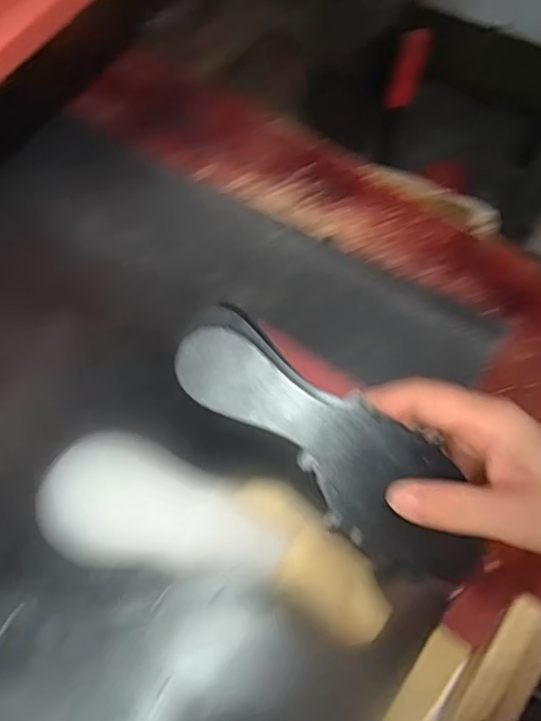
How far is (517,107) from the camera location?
60.01 inches

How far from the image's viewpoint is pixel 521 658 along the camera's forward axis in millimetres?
368

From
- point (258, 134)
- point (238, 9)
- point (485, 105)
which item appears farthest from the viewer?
point (485, 105)

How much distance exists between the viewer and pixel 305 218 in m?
0.52

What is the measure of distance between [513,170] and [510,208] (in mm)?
100

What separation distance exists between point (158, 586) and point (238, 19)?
0.58m

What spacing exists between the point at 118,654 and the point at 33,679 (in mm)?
47

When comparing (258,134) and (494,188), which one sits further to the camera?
(494,188)

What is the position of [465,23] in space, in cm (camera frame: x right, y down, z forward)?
(48.8, -84.2, 153.1)

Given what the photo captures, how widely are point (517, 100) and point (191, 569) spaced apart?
154.3 cm

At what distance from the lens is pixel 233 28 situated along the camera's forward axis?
2.129 feet

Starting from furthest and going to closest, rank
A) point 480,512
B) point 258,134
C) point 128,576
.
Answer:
point 258,134, point 128,576, point 480,512

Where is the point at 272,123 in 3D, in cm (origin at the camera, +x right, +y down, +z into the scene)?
(0.2, -22.2, 56.9)

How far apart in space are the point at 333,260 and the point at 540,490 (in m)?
0.29

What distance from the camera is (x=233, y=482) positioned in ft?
1.21

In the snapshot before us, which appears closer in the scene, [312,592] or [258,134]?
[312,592]

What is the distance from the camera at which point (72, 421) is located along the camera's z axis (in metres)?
0.48

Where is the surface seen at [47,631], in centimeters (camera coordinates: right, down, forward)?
(-12.5, 15.2, 33.3)

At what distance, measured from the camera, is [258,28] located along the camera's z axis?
65.1 centimetres

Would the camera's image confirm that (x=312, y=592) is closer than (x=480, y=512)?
No

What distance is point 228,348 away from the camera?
0.29 metres

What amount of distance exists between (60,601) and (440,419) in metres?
0.24

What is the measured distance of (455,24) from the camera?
5.085ft
